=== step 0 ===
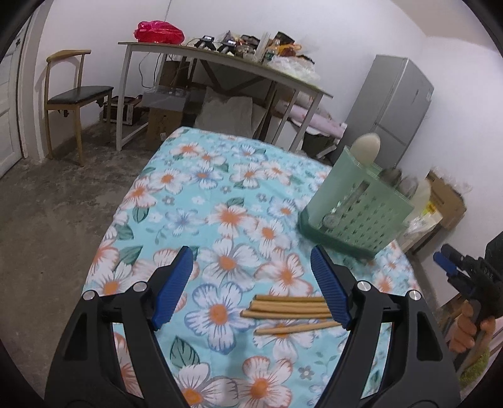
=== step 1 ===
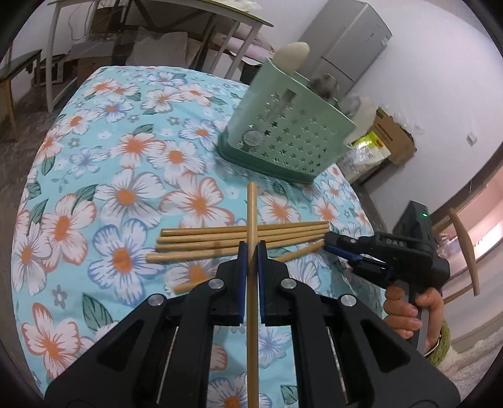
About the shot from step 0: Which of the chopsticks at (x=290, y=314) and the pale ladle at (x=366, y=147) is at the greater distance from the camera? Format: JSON {"answer": "pale ladle"}
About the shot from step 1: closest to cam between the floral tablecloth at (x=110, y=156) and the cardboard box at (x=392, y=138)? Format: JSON {"answer": "floral tablecloth"}
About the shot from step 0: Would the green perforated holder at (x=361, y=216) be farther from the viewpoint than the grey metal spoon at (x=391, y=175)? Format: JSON {"answer": true}
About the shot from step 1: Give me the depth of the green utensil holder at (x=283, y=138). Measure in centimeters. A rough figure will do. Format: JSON {"answer_cm": 24}
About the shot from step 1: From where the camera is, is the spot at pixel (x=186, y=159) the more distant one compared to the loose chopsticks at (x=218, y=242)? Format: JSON {"answer": true}
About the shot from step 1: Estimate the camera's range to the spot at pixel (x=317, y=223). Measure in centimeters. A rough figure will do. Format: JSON {"answer_cm": 28}
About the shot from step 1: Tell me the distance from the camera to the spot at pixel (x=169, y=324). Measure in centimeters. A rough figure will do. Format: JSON {"answer_cm": 6}
